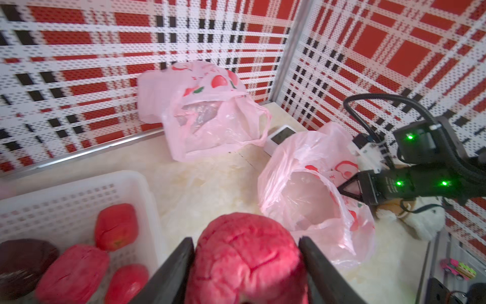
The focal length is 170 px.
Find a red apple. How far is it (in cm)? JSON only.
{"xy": [244, 266], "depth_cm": 6.8}
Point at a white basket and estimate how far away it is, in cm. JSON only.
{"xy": [66, 199], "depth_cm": 27.3}
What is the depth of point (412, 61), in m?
0.473
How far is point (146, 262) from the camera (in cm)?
28.1
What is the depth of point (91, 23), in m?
0.328
